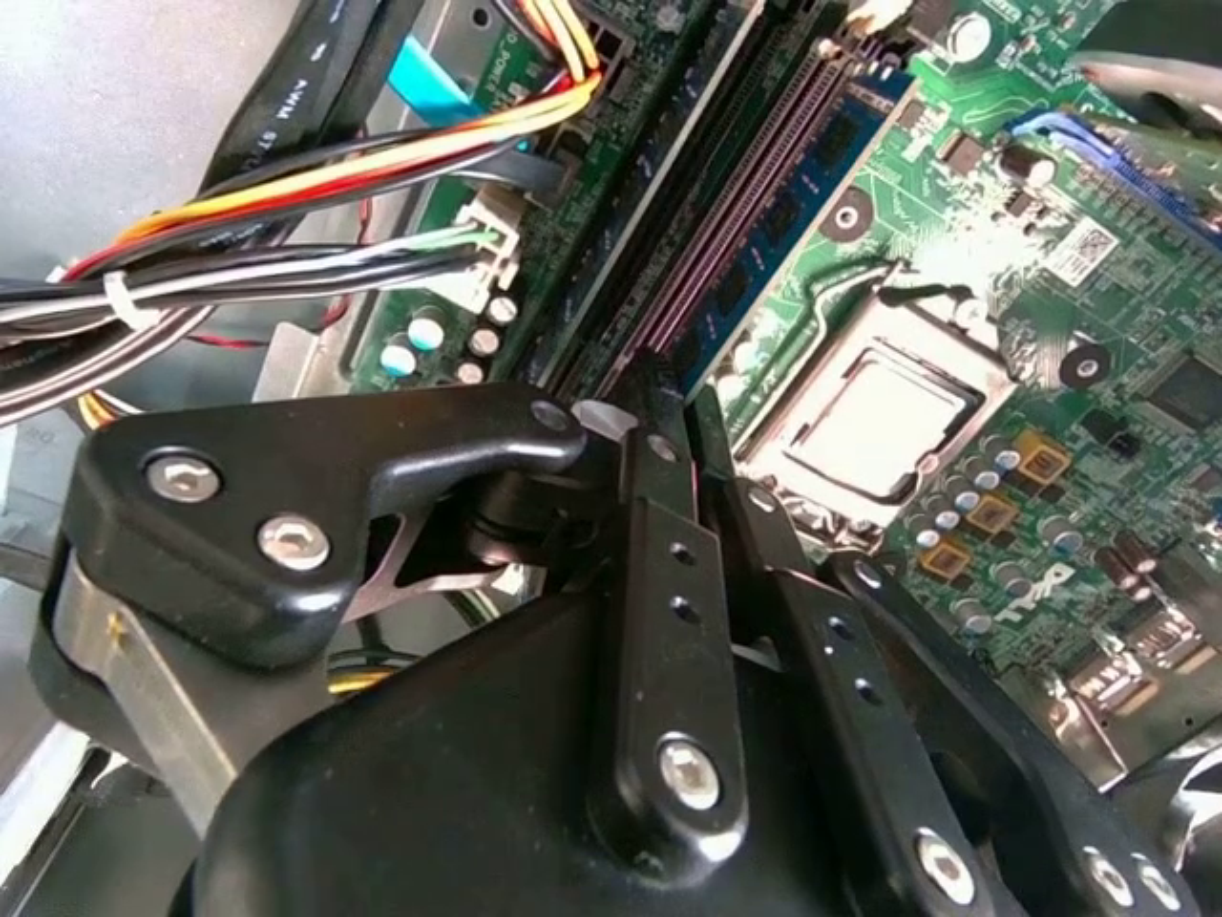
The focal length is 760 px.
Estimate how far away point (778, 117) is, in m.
0.146
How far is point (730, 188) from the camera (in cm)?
15.3
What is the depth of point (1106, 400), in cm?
18.8
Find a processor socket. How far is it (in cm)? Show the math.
Location: (892, 400)
Edges: (797, 496), (958, 330)
Size in the image = √((958 - 797)² + (496 - 330)²) = 231 px
Actual size ≈ 5.6 cm
Distance = focal length · actual size / size in the image = 760 · 5.6 / 231 = 18.4 cm
